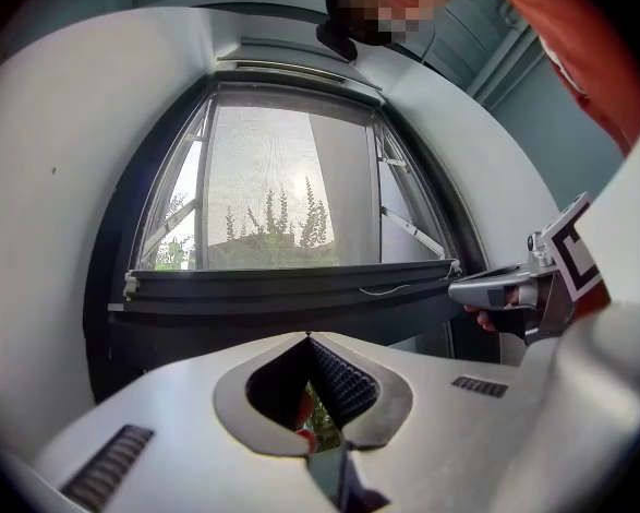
I'd like the distance from the camera to the point at 405,167. [centimeters] -> 49.9
Estimate depth: the bar at pixel 291,283. [centimeters] -> 21.6
So how far away from us is the point at 239,177 in this picture (centimeters)? -> 49.5
